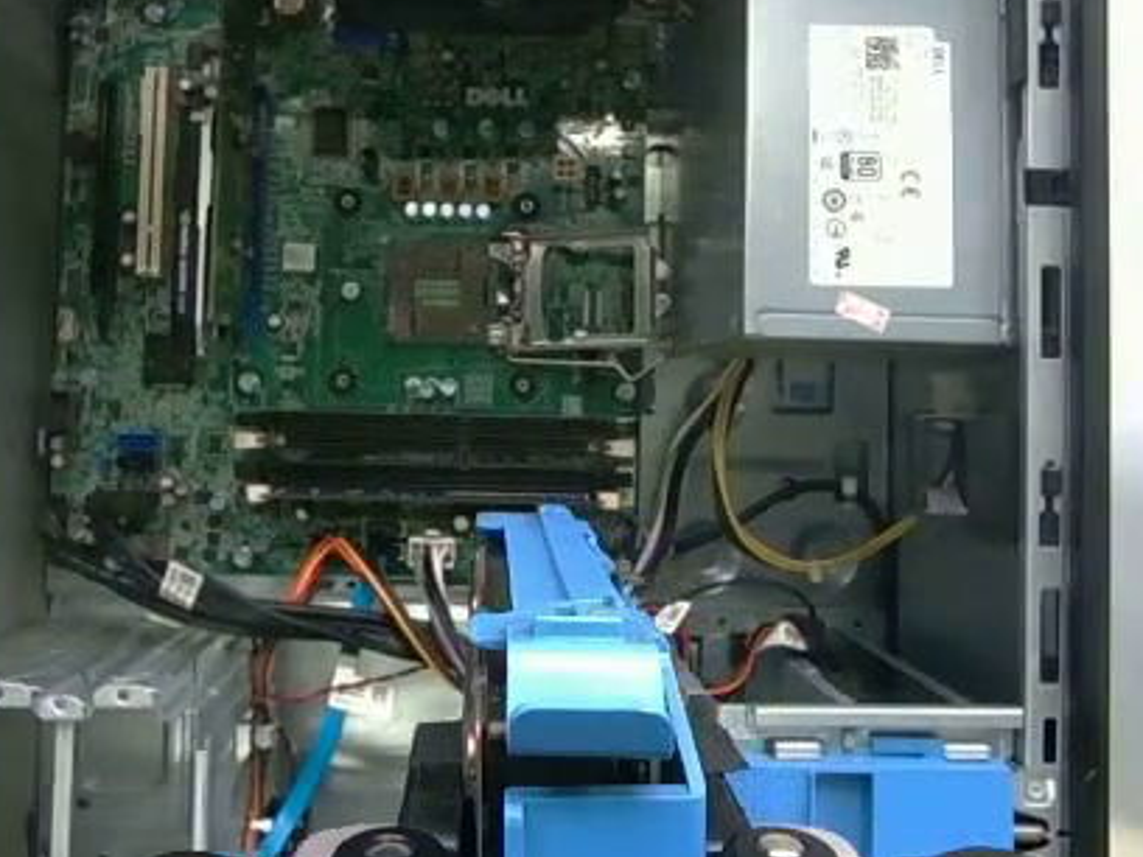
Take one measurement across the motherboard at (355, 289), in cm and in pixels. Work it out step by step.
Real size: about 24.5 cm
Endpoints: (63, 270), (659, 309)
Size in pixels = sqrt((659 - 63)^2 + (309 - 270)^2) = 597 px
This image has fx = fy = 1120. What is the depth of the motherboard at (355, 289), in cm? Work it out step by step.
Depth = focal length * real size / size in pixels = 1120 * 24.5 / 597 = 46.0 cm
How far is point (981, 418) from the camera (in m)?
0.33
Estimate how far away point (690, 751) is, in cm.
12.4
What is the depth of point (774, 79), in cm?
32.8
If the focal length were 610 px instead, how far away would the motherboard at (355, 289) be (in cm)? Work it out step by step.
Depth = focal length * real size / size in pixels = 610 * 24.5 / 597 = 25.0 cm
